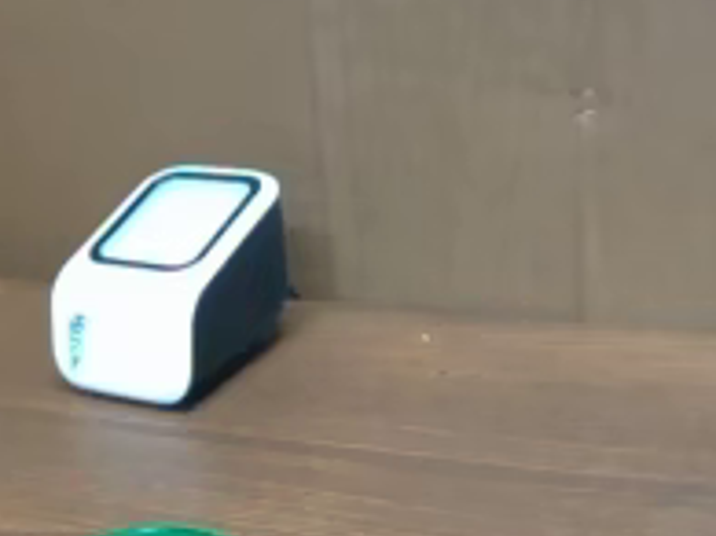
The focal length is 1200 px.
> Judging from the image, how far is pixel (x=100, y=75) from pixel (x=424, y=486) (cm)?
35.8
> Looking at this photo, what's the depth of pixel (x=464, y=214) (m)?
0.661
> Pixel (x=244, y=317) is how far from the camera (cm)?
62.0
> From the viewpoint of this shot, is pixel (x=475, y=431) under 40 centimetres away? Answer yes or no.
no
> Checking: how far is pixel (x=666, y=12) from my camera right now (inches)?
23.1
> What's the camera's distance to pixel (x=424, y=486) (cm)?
50.2
